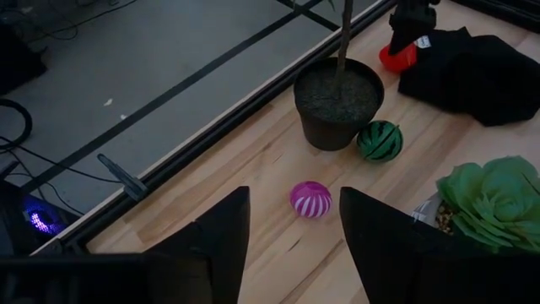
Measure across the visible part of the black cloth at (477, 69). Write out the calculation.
True size ≈ 12.6 cm
Edge pixels: (462, 111), (491, 35)
Size in pixels = sqrt((491 - 462)^2 + (111 - 35)^2) = 81 px
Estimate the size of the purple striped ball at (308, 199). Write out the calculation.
True size ≈ 5.2 cm
Edge pixels: (290, 199), (331, 199)
Size in pixels = 331 - 290 = 41 px
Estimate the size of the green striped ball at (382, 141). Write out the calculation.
True size ≈ 6.0 cm
Edge pixels: (357, 141), (402, 141)
Size in pixels = 402 - 357 = 45 px
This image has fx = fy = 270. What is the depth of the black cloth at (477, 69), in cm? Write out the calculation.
Distance from the camera = focal length * true size / size in pixels = 270 * 12.6 / 81 = 42.0 cm
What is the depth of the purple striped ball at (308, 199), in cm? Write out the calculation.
Distance from the camera = focal length * true size / size in pixels = 270 * 5.2 / 41 = 34.2 cm
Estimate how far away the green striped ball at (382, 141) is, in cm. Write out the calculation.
Distance from the camera = focal length * true size / size in pixels = 270 * 6.0 / 45 = 36.0 cm
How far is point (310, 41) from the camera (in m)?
1.924
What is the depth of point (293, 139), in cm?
44.4
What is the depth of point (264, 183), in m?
0.407
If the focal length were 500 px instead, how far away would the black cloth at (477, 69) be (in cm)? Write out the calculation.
Distance from the camera = focal length * true size / size in pixels = 500 * 12.6 / 81 = 77.8 cm
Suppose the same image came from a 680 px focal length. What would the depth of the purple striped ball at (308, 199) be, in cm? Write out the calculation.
Distance from the camera = focal length * true size / size in pixels = 680 * 5.2 / 41 = 86.2 cm
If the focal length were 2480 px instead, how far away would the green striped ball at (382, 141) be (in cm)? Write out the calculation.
Distance from the camera = focal length * true size / size in pixels = 2480 * 6.0 / 45 = 330.7 cm
